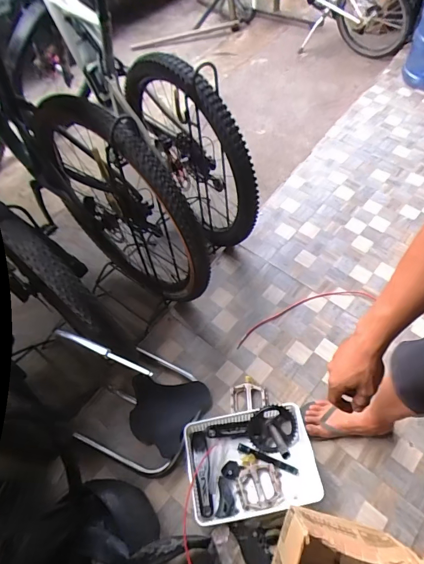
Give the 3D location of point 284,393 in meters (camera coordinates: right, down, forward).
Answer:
(0.223, 0.343, 1.153)

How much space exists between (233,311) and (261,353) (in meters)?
0.18

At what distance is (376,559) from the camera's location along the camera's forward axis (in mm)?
822

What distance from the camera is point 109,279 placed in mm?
1531

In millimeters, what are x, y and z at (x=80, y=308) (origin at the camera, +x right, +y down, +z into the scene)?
(-285, 57, 816)

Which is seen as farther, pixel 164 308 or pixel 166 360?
pixel 164 308

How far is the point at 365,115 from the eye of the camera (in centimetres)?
192.6

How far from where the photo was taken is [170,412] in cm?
113.1

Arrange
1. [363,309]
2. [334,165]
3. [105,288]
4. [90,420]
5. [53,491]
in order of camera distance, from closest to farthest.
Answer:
[53,491] → [90,420] → [363,309] → [105,288] → [334,165]

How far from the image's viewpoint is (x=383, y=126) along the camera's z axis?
6.165 feet

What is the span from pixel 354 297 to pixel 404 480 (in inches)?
22.60

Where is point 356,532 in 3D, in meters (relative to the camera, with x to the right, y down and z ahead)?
(0.350, 0.606, 0.911)

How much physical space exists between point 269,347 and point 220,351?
162mm

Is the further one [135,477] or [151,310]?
[151,310]

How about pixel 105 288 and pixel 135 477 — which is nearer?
pixel 135 477

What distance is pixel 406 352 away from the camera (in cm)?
73.8

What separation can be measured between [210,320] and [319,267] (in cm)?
46.2

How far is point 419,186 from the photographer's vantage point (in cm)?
164.1

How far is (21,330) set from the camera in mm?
1409

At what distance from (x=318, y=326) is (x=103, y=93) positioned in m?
1.26

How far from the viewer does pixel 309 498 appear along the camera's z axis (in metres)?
0.99

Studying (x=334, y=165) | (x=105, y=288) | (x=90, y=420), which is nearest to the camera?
(x=90, y=420)

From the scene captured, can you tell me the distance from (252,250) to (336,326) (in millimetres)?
426
